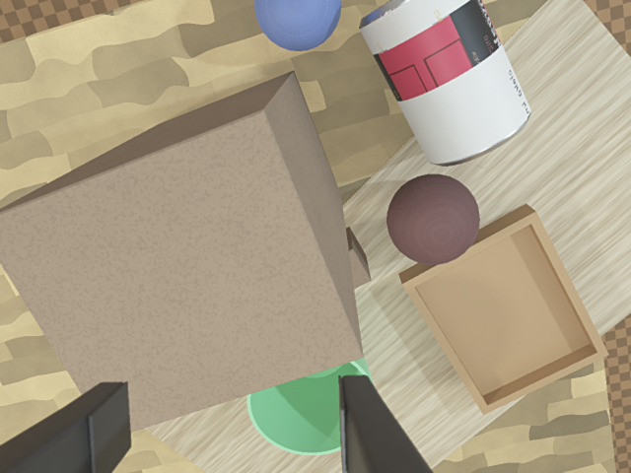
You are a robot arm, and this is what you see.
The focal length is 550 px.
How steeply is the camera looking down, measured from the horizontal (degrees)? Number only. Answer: 70
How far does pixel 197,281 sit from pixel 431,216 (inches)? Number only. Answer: 8
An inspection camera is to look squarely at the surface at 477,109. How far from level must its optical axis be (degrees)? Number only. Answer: 89
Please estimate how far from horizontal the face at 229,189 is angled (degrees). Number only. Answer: 0
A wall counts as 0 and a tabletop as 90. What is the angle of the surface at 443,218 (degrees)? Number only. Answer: 69
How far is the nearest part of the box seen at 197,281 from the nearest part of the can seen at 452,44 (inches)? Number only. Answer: 2
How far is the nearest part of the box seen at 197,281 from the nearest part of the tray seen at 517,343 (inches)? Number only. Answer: 3
